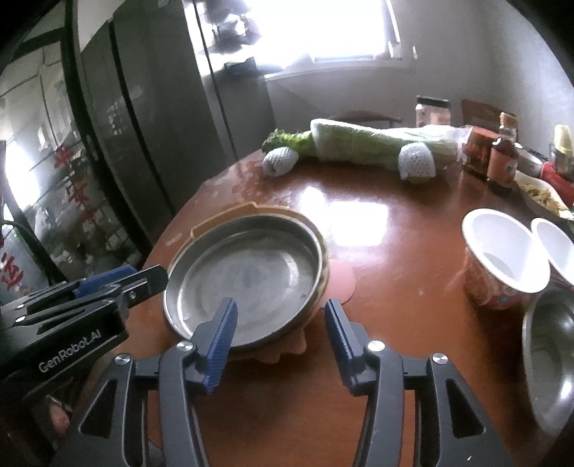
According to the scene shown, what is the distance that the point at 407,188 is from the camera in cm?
30.7

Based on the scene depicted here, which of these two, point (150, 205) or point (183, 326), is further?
point (150, 205)

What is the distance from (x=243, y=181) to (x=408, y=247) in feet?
1.10

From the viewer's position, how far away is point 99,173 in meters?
1.10

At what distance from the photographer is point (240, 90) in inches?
34.15

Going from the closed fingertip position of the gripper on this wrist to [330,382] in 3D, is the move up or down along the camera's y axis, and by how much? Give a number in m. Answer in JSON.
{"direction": "down", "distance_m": 0.062}

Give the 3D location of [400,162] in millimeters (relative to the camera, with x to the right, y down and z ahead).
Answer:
(185, -131, 297)

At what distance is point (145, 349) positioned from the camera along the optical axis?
175 millimetres

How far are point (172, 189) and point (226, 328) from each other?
1.15 meters

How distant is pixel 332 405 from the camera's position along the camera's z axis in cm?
12.2

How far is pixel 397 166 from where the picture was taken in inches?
13.41

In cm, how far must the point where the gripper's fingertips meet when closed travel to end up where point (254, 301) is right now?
5.1

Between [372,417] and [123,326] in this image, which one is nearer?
[372,417]

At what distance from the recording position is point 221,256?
21.6cm

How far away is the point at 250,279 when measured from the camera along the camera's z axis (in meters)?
0.19

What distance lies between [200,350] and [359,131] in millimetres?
390

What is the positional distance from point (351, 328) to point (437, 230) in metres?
0.22

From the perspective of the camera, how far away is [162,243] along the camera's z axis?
31.6cm

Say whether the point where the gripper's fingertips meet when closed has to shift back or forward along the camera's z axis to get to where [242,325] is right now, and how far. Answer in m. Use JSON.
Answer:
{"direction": "forward", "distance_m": 0.027}

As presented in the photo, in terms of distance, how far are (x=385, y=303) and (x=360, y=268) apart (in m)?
0.05

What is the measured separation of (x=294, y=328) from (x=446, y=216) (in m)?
0.25

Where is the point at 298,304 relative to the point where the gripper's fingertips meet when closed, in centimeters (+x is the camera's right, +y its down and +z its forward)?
(1.0, 0.7, 3.1)

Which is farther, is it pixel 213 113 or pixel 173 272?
pixel 213 113

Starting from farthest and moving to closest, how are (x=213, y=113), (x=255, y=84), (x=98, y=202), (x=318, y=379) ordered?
1. (x=98, y=202)
2. (x=255, y=84)
3. (x=213, y=113)
4. (x=318, y=379)

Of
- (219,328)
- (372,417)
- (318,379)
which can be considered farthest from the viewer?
(318,379)

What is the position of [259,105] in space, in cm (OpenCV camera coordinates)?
(-13.5, -78.0, 104.9)

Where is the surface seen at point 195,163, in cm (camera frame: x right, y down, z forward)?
(-39.8, -37.2, 89.7)
